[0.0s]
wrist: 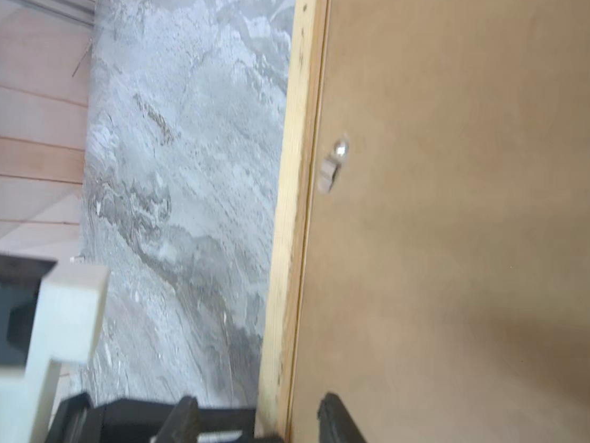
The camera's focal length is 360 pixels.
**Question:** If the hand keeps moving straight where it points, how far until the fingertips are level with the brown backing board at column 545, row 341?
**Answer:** 0.012 metres.

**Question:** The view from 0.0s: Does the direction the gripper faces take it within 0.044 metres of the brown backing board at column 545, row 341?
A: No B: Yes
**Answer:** A

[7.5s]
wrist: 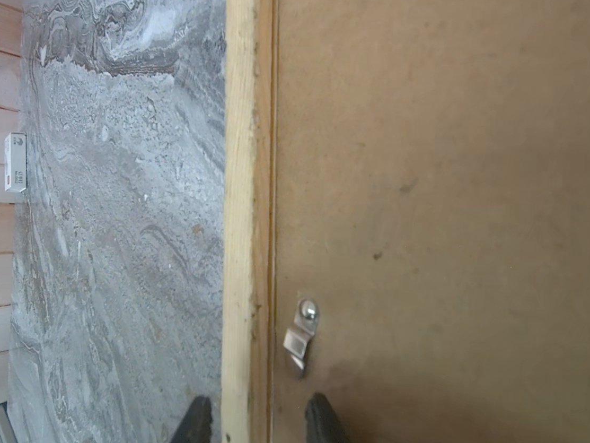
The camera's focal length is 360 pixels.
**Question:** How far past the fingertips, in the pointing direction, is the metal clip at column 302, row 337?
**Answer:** 0.016 metres.

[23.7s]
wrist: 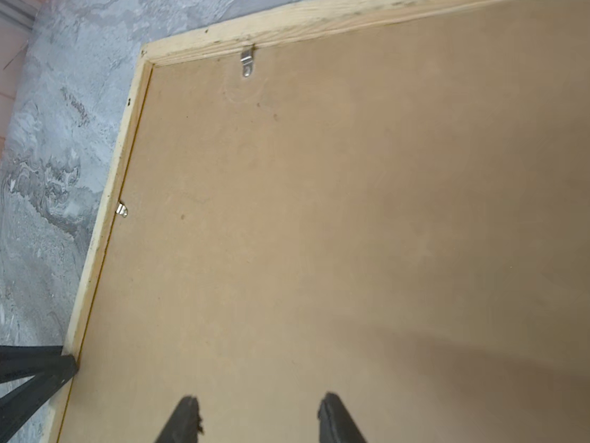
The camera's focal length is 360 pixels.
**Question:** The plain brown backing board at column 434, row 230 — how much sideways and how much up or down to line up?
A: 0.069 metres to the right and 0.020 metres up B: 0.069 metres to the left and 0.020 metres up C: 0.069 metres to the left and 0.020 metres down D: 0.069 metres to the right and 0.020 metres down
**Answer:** A

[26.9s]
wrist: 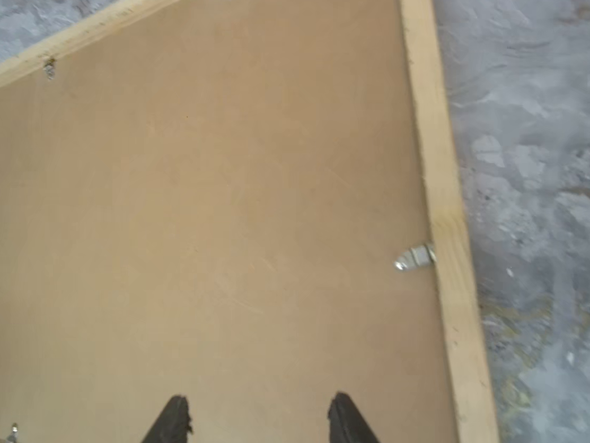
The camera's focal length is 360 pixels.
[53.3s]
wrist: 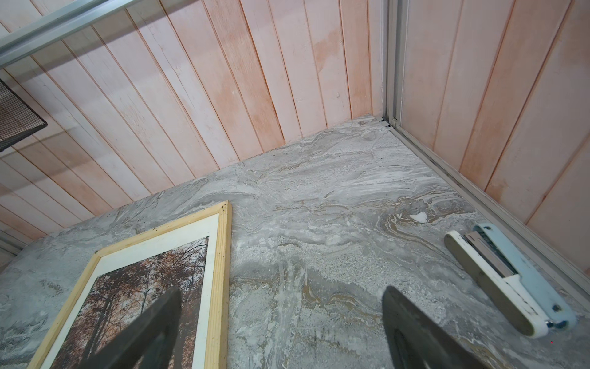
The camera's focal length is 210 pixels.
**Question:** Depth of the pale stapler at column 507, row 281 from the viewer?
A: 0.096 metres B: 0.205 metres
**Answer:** B

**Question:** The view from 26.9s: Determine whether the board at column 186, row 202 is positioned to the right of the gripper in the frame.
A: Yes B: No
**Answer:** B

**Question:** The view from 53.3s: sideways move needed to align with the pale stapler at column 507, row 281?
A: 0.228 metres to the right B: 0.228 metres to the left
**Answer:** A

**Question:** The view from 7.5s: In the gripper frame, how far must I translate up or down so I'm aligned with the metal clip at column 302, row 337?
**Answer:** 0.009 metres up.

